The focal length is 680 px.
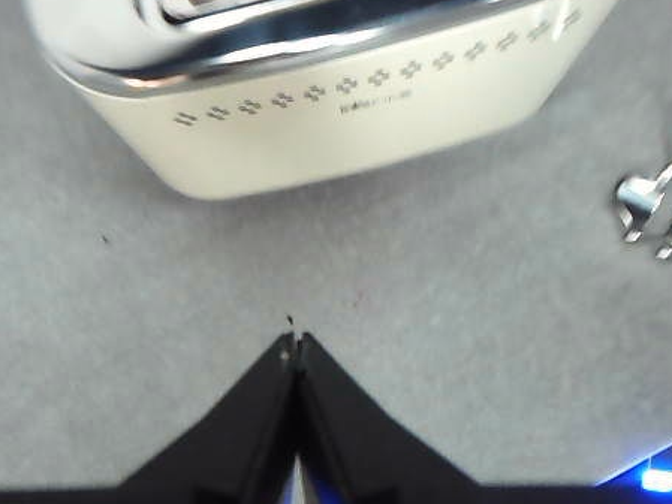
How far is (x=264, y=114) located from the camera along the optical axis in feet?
0.885

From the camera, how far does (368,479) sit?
0.081 metres

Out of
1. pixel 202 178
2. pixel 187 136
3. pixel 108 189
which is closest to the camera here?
pixel 187 136

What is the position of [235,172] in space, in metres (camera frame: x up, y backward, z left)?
(0.040, -0.340, 0.051)

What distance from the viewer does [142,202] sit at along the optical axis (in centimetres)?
41.3

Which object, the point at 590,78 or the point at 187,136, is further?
the point at 590,78

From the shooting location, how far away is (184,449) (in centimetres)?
8.8

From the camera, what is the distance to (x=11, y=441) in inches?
15.30

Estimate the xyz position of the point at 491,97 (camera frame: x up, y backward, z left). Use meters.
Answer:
(0.075, -0.334, -0.076)

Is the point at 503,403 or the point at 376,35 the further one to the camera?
the point at 503,403

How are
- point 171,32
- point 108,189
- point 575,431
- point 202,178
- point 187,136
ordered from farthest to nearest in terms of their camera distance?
point 108,189 > point 575,431 > point 202,178 > point 187,136 > point 171,32

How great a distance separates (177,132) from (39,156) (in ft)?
0.633

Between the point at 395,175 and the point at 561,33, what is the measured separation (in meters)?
0.149

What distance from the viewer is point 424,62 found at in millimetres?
262

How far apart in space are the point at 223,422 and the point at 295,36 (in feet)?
0.550

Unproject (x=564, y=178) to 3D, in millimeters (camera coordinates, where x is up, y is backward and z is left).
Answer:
(44, -411, -135)

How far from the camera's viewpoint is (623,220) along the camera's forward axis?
0.406m

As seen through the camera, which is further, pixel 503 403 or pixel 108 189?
pixel 108 189

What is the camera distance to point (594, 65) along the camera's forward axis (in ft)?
1.393

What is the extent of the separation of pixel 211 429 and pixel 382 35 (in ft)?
0.584

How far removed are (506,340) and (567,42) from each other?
0.562ft

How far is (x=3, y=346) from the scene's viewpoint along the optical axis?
398 mm

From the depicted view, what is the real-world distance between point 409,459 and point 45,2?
0.712ft
